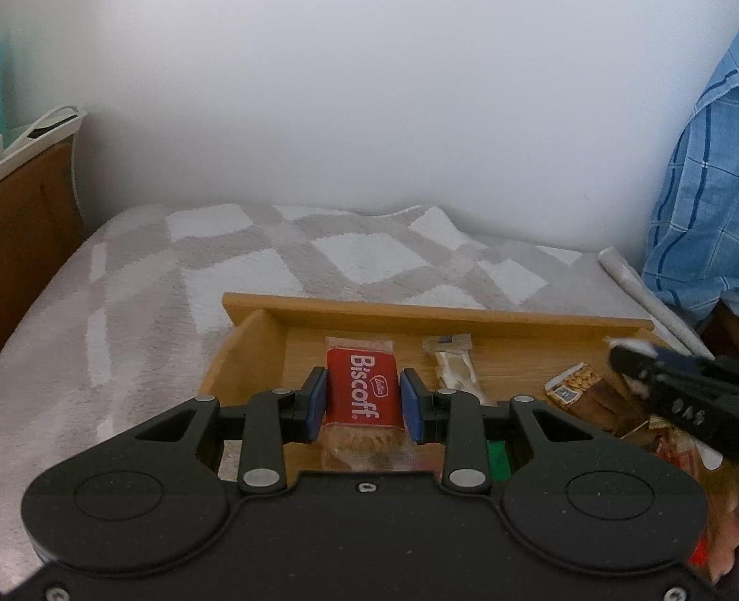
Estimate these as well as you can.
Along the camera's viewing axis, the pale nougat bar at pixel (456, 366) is 20 cm out.
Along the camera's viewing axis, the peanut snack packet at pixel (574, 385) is 21 cm out.
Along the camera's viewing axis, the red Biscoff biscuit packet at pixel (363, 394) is 15 cm out.
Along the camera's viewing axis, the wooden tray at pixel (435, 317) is 23 cm out.
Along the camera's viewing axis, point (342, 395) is 14 cm out.
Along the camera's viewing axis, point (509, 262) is 37 cm out.
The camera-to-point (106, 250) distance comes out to 29 cm.
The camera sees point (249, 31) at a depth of 28 cm.
